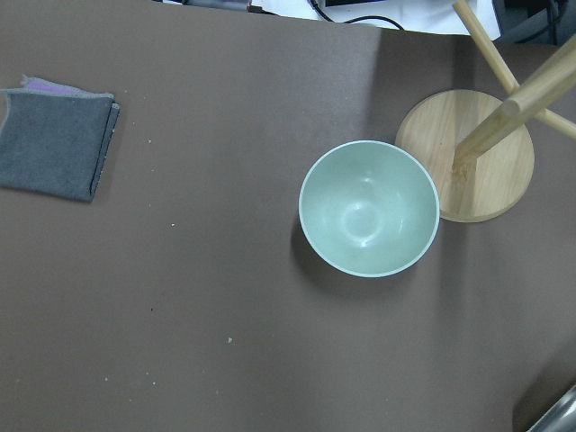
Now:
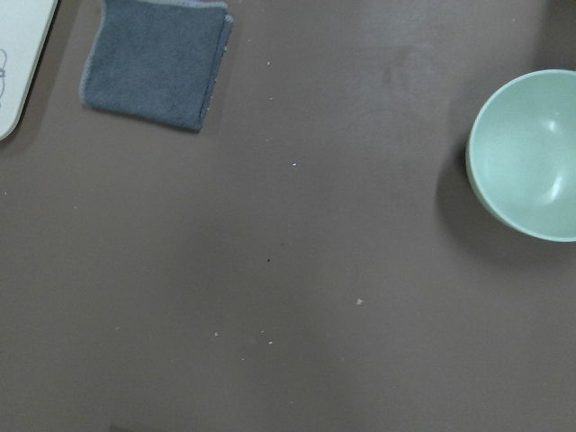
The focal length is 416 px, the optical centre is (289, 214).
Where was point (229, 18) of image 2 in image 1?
[115, 105]
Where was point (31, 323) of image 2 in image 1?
out of view
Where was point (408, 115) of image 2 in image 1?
[265, 179]
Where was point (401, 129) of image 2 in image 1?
[261, 190]
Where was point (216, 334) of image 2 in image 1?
[106, 379]
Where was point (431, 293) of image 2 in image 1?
[290, 328]
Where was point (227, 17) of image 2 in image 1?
[114, 105]
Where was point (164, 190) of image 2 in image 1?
[60, 253]
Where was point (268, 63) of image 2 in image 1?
[150, 141]
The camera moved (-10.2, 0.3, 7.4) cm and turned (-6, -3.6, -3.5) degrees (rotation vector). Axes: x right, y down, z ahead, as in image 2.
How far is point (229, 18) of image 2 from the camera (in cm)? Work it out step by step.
Match in image 1: (115, 105)
Lens distortion: small
Corrected for the turn = (115, 105) rotated by (6, 3.6, 3.5) degrees = (148, 50)
Shift in x = 148 - 229 = -81 px
Pixels from centre = 148 - 289 = -141 px
Depth = (focal length × move right - pixels from centre × move ahead) / shift = (416 × (-10.2) - (-141) × 7.4) / (-81) = (-4243.2 - (-1043.4)) / (-81) = -3199.8 / (-81) = 39.5 cm
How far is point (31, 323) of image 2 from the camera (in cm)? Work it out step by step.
Match in image 1: out of view, so can't triangulate
Estimated depth ≈ 39.6 cm
